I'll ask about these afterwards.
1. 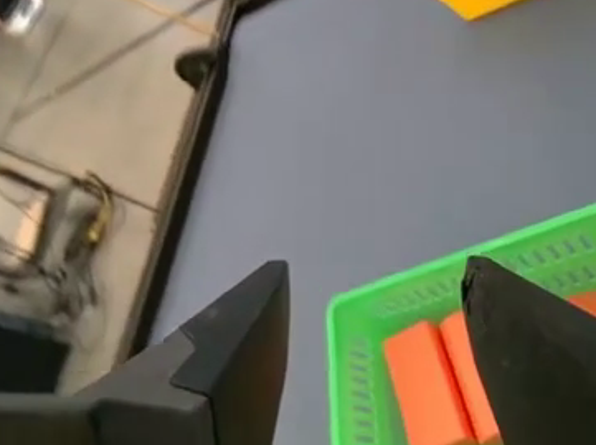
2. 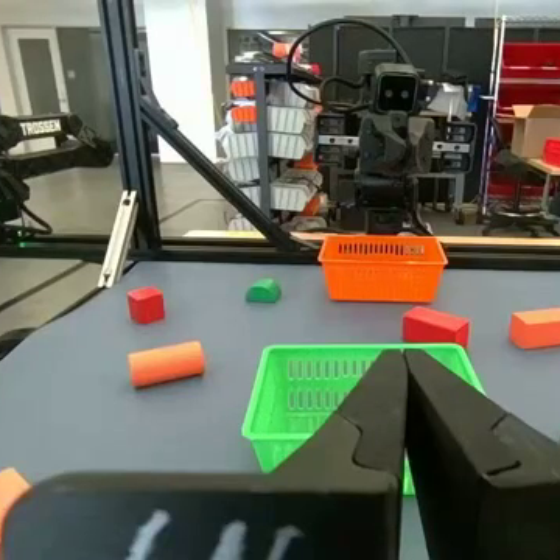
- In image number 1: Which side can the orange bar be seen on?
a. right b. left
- a
